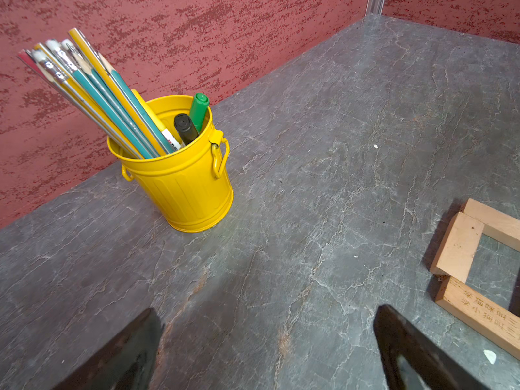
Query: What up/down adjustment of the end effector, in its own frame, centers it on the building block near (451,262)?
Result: down 6.5 centimetres
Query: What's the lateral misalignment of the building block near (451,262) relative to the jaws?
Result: right 17.8 centimetres
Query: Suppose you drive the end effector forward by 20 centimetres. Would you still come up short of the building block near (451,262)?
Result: nope
